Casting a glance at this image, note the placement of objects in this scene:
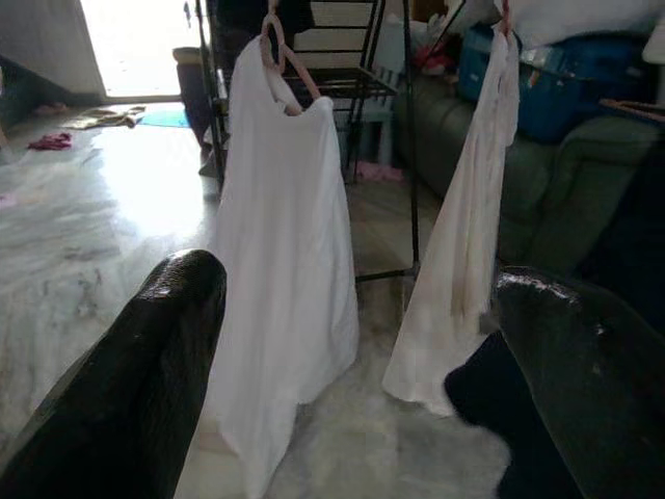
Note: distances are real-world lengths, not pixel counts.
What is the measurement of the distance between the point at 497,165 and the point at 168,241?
1083 millimetres

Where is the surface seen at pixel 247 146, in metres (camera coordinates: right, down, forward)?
(-0.128, -0.147, 0.609)

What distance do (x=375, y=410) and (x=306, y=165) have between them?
608 mm

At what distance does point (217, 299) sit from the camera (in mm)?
92

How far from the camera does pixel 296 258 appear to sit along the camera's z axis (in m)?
0.566

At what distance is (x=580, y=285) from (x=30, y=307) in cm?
137.9

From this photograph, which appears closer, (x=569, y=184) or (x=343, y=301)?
(x=343, y=301)

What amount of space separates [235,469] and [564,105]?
110.2cm

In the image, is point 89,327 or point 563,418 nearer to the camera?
point 563,418

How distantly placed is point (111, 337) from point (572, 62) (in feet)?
3.927

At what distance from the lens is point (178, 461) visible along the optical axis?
0.244 ft

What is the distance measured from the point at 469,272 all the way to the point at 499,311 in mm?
689

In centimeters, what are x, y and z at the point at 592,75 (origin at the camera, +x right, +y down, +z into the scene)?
(59.8, -40.4, 98.5)

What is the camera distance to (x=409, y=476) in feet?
2.640

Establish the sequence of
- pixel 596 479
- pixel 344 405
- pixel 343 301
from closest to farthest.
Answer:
pixel 596 479, pixel 343 301, pixel 344 405

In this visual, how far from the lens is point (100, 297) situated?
46.23 inches

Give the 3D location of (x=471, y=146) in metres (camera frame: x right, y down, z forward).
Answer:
(0.220, -0.167, 0.693)

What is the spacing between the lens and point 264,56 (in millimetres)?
570

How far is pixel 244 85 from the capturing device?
0.600 meters

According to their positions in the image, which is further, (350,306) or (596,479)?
(350,306)

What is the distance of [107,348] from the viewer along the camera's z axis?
0.208ft

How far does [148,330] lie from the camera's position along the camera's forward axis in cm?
6.6

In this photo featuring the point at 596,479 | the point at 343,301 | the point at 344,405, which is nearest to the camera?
the point at 596,479
